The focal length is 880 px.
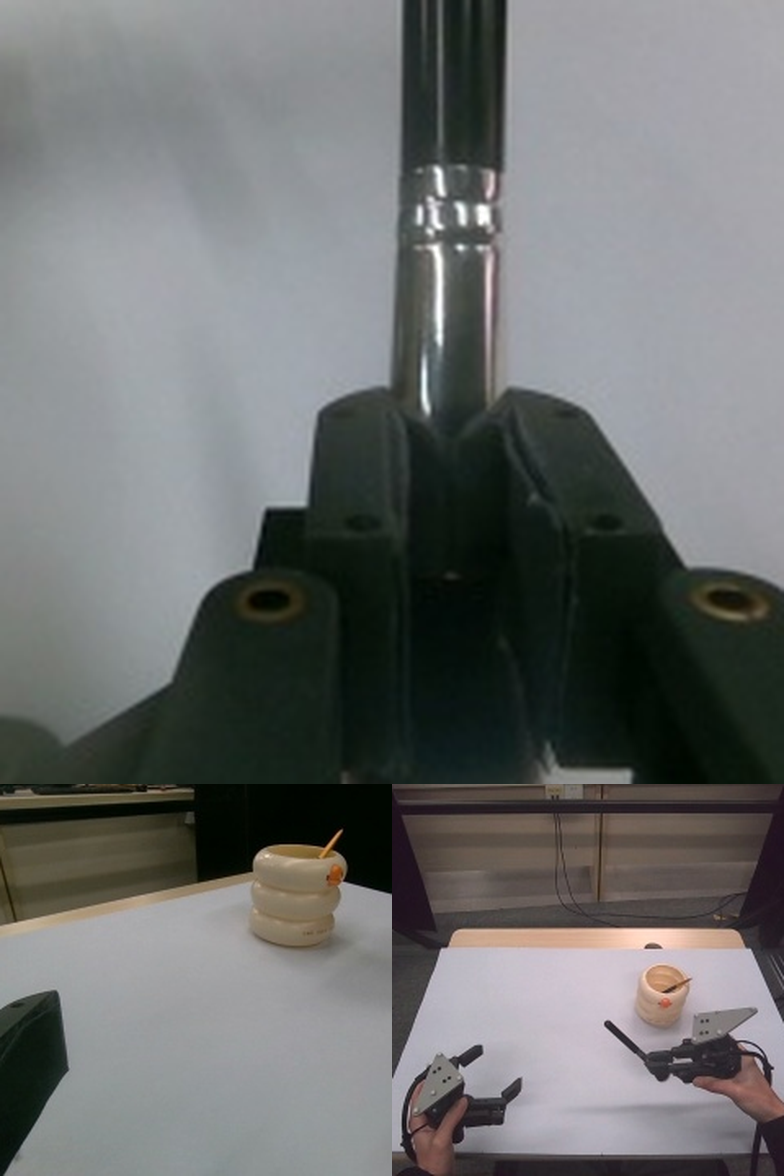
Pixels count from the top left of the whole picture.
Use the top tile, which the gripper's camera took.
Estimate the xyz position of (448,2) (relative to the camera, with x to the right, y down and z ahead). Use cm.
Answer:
(0.5, -3.7, 8.3)

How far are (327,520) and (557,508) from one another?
1.9 centimetres

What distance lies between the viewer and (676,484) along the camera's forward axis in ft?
0.79

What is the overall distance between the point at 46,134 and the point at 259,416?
7.57 inches

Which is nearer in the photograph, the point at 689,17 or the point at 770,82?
the point at 770,82

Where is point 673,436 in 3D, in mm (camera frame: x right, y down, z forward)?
(80, 13, 250)

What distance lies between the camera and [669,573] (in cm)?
7.2

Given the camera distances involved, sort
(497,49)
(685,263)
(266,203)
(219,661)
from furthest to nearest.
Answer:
(266,203) > (685,263) > (497,49) > (219,661)

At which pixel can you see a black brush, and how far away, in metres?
(443, 170), 0.083 metres

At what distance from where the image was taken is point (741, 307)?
0.28 metres

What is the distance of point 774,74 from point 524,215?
13.9 centimetres

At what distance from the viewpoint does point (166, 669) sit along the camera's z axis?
0.695ft

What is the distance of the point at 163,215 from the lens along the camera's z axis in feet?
1.08

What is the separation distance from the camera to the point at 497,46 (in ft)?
0.28

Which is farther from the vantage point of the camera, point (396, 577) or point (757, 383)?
point (757, 383)

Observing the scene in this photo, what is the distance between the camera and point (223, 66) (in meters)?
0.40

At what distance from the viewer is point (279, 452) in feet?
0.83

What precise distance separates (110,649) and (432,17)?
18.3 cm
